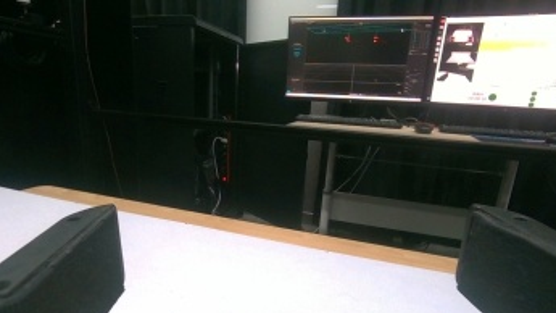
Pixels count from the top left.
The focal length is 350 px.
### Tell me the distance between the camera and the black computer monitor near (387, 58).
1572 mm.

